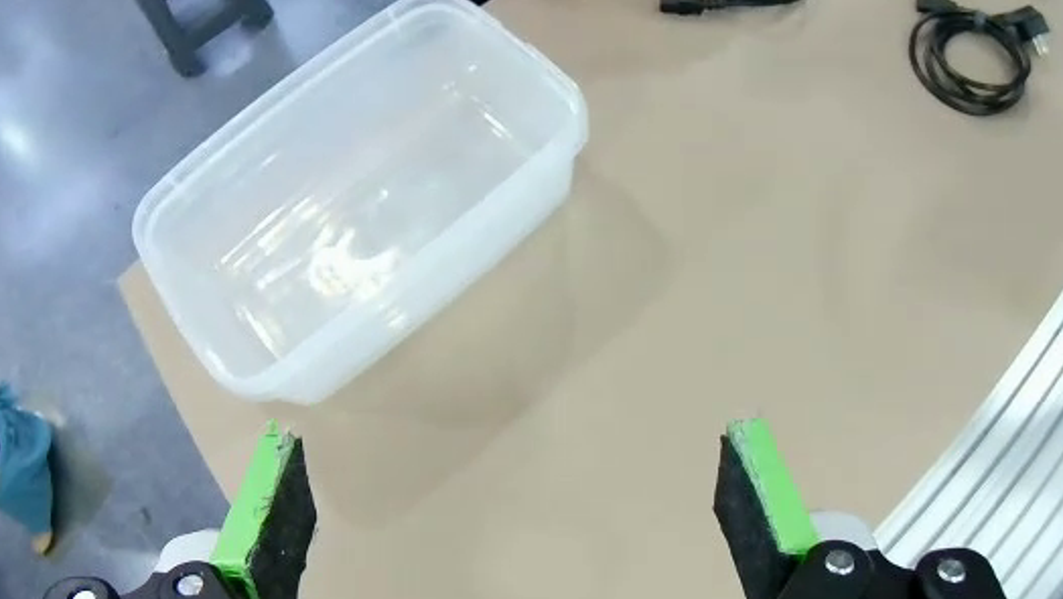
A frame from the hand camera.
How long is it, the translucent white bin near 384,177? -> 33.0 cm
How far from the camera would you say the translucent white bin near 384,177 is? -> 64.2 cm
